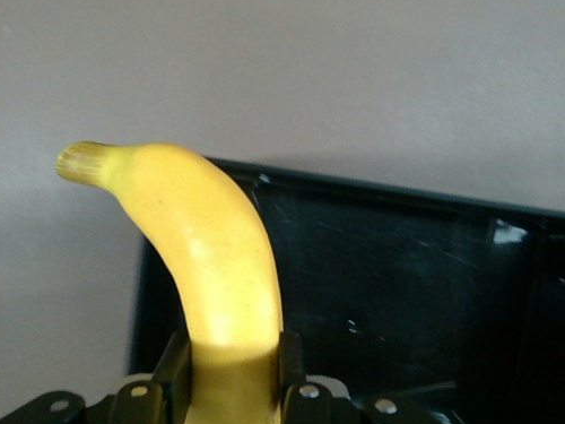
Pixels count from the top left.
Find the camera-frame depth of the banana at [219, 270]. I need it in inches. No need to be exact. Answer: 6 in
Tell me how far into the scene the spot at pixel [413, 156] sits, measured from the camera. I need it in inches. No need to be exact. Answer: 14 in
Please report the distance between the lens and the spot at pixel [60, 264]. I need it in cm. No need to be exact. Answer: 35 cm
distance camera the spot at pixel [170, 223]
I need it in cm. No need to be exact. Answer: 15 cm
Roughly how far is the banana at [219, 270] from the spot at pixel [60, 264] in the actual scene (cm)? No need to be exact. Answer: 27 cm
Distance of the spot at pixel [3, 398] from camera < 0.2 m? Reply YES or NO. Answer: NO
